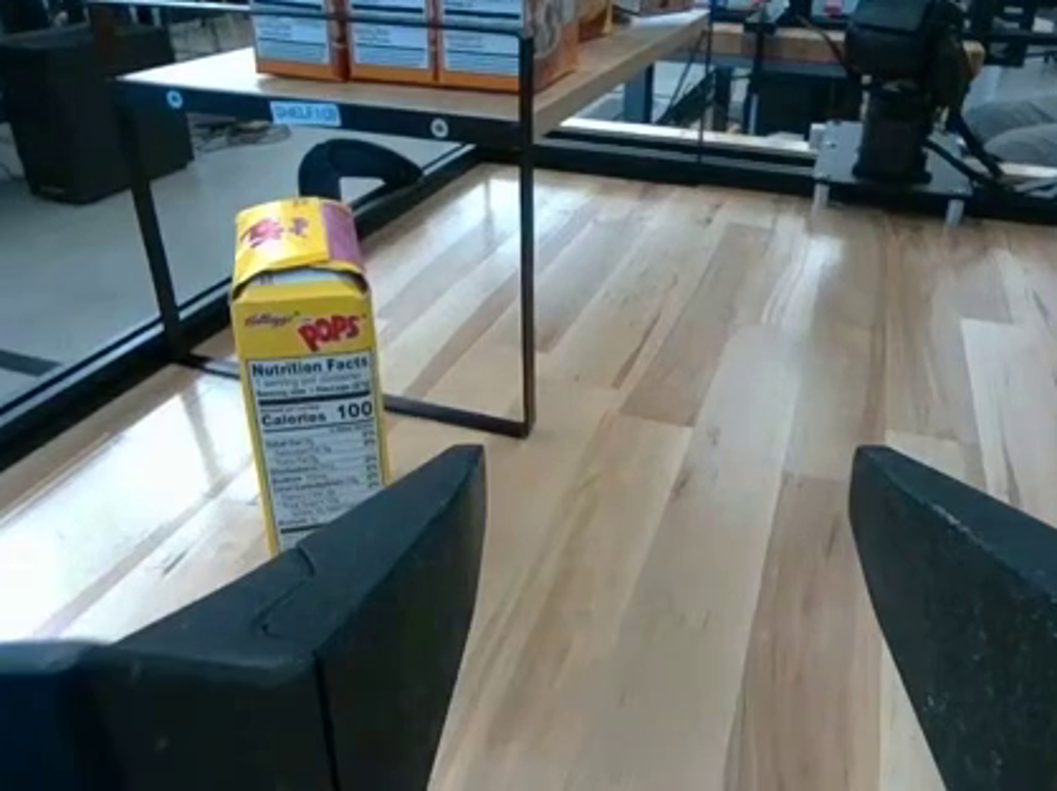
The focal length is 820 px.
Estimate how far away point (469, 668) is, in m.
0.271
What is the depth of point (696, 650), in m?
0.279
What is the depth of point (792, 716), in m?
0.257
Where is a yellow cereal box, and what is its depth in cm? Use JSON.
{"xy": [304, 312], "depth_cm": 24.0}
